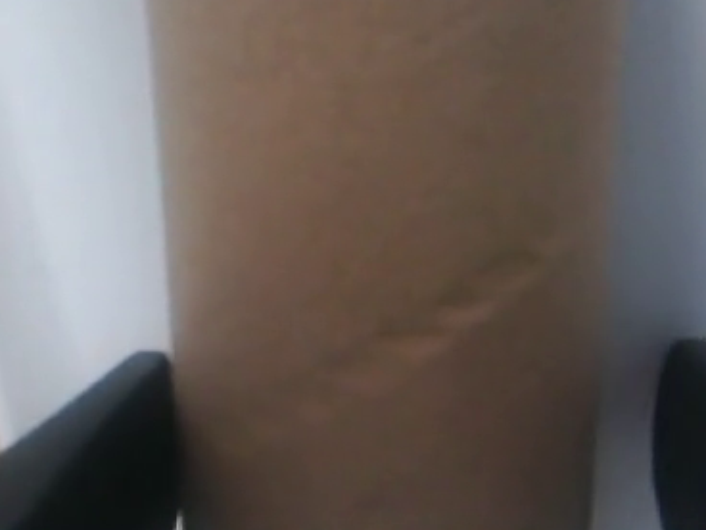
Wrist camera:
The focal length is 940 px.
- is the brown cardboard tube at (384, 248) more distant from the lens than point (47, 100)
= No
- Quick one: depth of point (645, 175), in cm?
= 12.4
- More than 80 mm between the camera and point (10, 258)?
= Yes
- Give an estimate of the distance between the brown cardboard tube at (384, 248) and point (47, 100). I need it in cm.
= 10.7
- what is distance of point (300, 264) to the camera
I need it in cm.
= 9.1
